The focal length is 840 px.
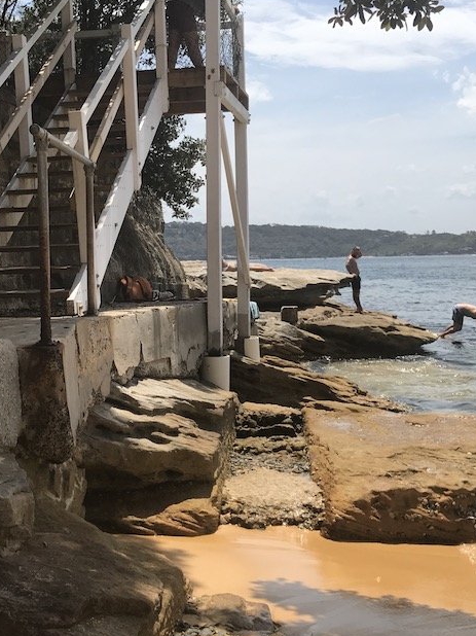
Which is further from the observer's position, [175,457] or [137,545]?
[175,457]

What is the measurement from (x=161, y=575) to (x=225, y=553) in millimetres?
1291

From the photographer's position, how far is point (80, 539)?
11.3 ft

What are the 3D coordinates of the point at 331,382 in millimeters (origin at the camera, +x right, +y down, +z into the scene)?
(1102, 758, 10103)

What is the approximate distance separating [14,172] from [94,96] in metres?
1.85

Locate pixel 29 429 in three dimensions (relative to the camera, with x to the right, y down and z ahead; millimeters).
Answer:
(-1019, 545, 4076)

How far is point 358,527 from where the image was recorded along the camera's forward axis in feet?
18.0

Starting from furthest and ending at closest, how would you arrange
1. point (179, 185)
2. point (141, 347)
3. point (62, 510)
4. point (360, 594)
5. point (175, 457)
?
point (179, 185) > point (141, 347) > point (175, 457) > point (360, 594) > point (62, 510)

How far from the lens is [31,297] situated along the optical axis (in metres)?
6.60

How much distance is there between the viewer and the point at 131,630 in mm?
2949

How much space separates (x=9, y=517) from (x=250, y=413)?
18.2 ft

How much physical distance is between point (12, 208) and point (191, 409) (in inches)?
93.8

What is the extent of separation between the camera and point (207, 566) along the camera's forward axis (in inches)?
183

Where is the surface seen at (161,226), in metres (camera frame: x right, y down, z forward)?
(-1.31, -1.57, 14.44)

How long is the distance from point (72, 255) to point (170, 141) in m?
7.80

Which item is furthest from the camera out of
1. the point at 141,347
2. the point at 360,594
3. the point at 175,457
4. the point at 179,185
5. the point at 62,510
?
the point at 179,185

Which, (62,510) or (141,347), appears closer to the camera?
(62,510)

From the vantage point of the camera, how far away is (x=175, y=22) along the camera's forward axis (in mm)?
10030

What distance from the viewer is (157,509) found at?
209 inches

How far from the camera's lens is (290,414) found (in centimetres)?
862

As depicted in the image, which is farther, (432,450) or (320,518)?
(432,450)

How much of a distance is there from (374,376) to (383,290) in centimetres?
4912

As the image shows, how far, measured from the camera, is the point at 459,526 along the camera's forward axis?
5611 millimetres
